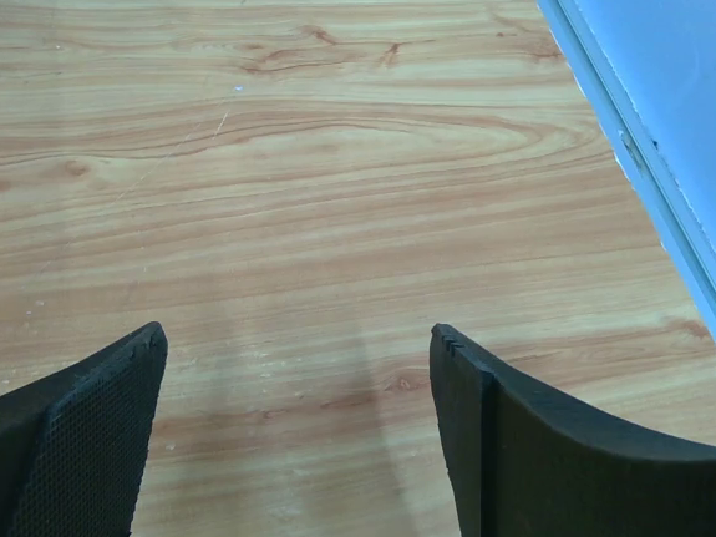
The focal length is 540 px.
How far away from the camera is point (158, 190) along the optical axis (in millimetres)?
218

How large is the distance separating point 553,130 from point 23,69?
258mm

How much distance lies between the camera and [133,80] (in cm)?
23.9

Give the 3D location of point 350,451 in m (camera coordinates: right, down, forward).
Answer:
(-0.003, 0.065, 0.192)

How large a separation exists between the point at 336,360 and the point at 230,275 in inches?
2.10

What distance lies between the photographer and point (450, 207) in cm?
24.8

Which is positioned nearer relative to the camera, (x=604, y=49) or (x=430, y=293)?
(x=430, y=293)

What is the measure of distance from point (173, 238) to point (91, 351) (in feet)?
0.18

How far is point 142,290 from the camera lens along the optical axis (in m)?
0.20

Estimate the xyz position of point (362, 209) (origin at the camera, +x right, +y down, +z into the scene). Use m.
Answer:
(0.002, -0.026, 0.237)

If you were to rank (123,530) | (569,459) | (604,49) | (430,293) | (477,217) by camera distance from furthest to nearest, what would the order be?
(604,49) > (477,217) > (430,293) > (123,530) > (569,459)

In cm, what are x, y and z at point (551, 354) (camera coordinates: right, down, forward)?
(7.9, 3.6, 22.8)

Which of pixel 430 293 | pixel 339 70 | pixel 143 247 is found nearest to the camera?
pixel 143 247

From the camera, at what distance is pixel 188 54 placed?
252mm

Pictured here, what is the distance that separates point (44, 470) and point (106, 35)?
0.757 feet

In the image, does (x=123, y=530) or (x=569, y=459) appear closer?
(x=569, y=459)

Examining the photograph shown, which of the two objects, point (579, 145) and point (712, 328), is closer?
point (579, 145)

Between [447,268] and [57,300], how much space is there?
15.6 centimetres

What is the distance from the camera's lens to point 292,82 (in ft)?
0.85

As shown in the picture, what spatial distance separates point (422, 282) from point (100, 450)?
152 mm

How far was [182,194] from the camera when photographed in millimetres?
220

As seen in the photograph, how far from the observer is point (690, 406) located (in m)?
0.23

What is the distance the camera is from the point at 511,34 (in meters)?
0.31
